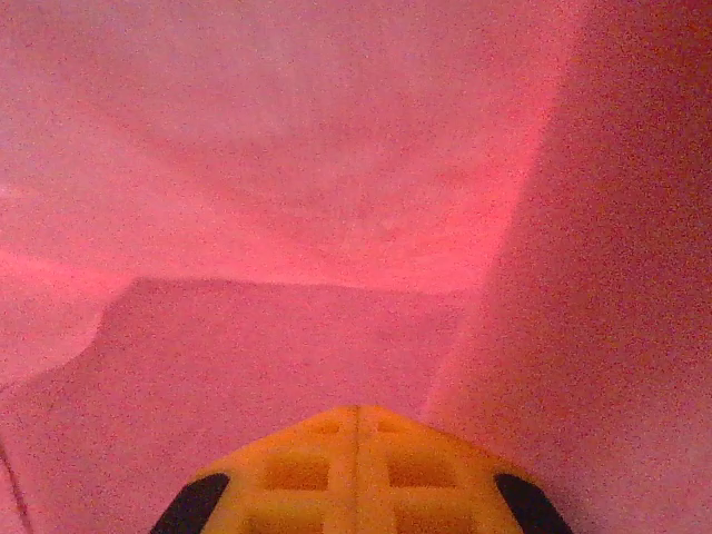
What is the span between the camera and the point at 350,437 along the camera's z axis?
0.248 feet

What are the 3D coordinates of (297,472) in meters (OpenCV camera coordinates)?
(-0.011, 0.035, 0.072)

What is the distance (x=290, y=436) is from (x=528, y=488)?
3.9cm

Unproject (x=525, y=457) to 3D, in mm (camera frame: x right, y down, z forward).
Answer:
(26, 31, 68)

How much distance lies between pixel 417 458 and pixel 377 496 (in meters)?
0.01

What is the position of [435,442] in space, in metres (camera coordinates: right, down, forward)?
(0.013, 0.030, 0.073)

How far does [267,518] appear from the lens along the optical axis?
0.194 feet

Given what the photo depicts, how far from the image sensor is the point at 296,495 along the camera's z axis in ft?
0.20

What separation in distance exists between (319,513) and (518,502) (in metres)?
0.03

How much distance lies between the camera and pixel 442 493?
60 millimetres

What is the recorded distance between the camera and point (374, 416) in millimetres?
84

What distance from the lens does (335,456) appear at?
0.07 meters

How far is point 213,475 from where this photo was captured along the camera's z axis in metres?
0.06

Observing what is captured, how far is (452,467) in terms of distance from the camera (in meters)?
0.07

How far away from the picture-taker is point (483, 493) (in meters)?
0.06
